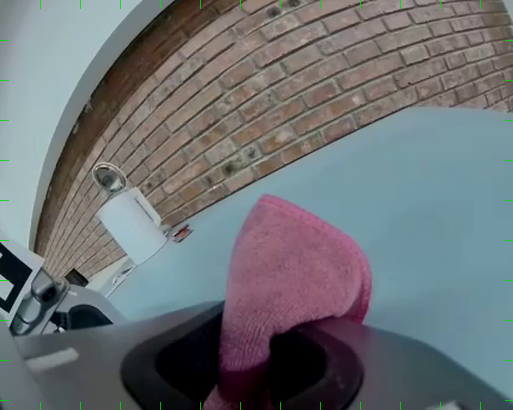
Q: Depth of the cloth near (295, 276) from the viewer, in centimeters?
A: 8.4
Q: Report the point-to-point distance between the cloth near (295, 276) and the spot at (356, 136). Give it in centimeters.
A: 48.8
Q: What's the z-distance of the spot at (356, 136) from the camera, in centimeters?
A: 44.2
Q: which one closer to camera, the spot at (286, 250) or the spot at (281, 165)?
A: spot at (286, 250)
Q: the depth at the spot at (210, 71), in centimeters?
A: 47.4
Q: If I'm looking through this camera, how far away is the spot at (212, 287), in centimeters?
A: 21.1
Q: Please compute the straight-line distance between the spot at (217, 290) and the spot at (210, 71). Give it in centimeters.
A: 59.1
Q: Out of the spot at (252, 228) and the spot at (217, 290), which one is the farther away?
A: spot at (217, 290)
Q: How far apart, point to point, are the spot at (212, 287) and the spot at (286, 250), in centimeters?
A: 15.9
